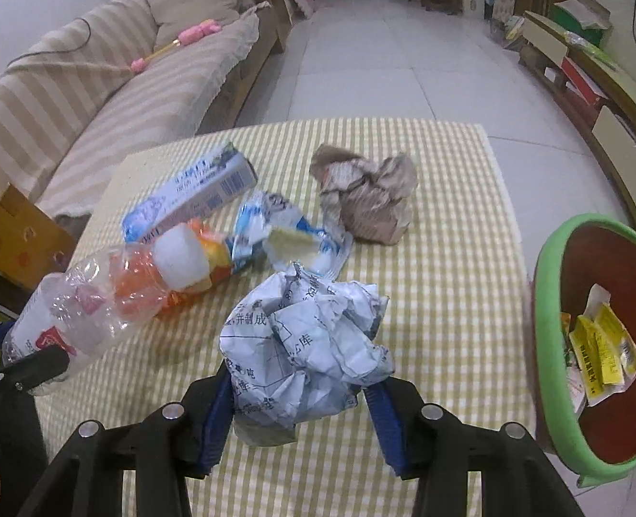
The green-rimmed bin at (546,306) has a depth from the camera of 156 millimeters.
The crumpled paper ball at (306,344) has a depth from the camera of 88 millimeters.
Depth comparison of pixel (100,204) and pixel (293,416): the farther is pixel (100,204).
